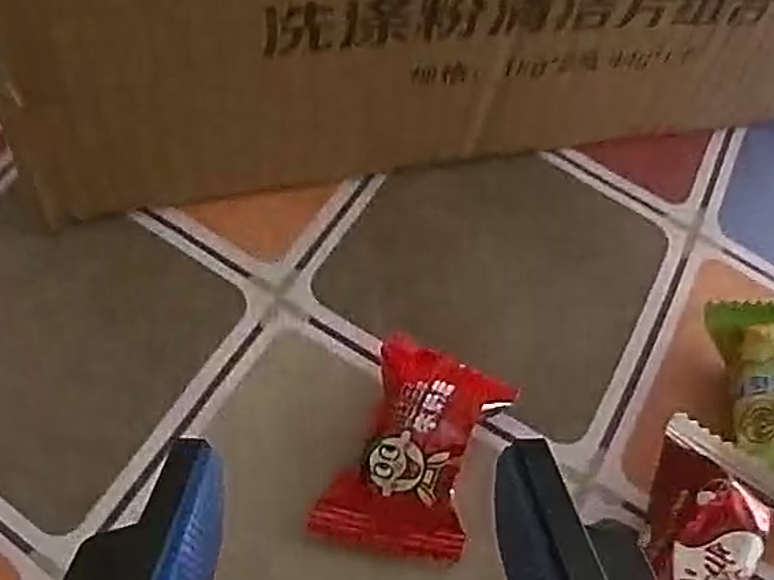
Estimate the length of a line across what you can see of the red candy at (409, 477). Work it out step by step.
True size ~ 4.0 cm
Endpoints: (378, 550), (460, 361)
Size in pixels = sqrt((460 - 378)**2 + (550 - 361)**2) = 206 px
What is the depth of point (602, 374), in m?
0.178
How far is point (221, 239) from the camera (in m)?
0.189
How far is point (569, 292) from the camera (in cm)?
18.9
